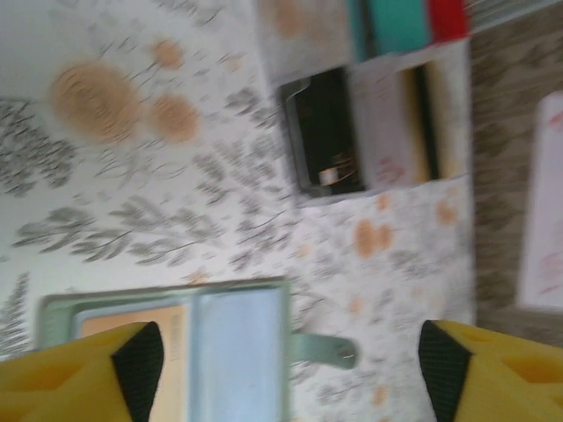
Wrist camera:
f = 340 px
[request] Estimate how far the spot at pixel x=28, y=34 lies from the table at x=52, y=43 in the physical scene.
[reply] 0.9 cm
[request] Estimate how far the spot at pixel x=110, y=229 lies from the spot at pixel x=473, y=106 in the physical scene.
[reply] 72.8 cm
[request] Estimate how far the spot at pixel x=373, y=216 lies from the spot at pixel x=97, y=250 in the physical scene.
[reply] 26.8 cm
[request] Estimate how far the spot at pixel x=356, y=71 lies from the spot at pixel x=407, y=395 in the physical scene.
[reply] 36.2 cm
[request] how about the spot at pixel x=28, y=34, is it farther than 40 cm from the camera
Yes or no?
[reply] no
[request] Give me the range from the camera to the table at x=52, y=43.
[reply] 16.0 cm
